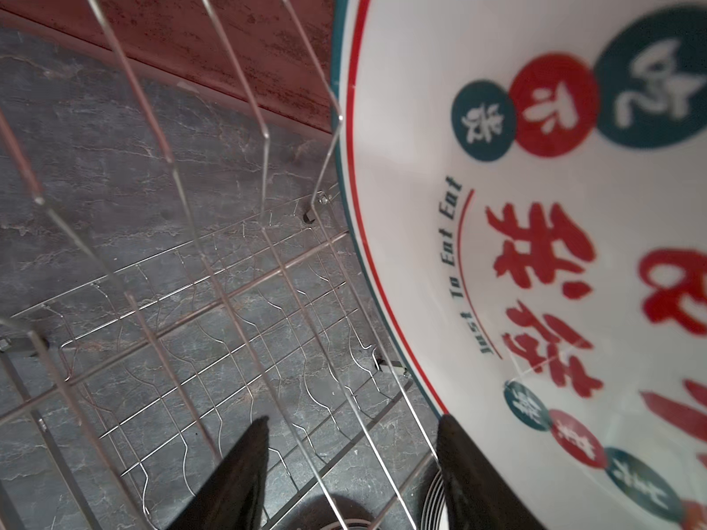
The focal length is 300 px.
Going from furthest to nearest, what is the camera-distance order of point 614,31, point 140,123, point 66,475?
point 140,123, point 66,475, point 614,31

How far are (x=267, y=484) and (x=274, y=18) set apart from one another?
489mm

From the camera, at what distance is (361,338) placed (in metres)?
0.440

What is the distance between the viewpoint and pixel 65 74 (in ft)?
1.089

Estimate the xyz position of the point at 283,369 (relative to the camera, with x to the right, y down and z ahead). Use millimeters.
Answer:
(-89, 125, 381)

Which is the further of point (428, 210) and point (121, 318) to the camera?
point (121, 318)

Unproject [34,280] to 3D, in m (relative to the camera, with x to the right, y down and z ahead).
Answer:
(-0.310, 0.014, 0.290)

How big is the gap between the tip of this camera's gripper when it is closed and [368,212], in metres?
0.081

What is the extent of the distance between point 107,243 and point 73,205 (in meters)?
0.049

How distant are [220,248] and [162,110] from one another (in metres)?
0.176

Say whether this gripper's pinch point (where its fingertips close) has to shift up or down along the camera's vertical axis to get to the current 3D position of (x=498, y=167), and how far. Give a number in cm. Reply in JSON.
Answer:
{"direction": "up", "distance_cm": 7.8}

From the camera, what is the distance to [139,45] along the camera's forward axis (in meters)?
0.363

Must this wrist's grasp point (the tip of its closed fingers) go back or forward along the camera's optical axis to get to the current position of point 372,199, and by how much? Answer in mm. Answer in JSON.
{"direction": "forward", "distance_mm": 32}

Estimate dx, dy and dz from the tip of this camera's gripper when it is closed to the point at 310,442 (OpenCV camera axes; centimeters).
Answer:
(-5.4, 16.0, 28.5)

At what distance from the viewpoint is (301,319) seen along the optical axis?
1.323ft

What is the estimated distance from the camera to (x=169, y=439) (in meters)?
0.315

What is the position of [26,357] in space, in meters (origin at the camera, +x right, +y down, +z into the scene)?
(-0.304, 0.081, 0.278)

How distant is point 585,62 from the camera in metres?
0.069

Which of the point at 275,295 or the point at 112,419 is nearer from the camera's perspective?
the point at 112,419

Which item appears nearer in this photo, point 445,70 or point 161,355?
point 445,70

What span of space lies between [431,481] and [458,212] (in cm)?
47.7

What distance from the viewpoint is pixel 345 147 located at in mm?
122

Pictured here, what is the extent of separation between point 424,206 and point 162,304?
0.332 metres

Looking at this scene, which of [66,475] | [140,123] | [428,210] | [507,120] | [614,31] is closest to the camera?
[614,31]

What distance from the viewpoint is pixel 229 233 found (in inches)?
14.98

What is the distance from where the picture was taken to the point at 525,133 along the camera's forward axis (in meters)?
0.083
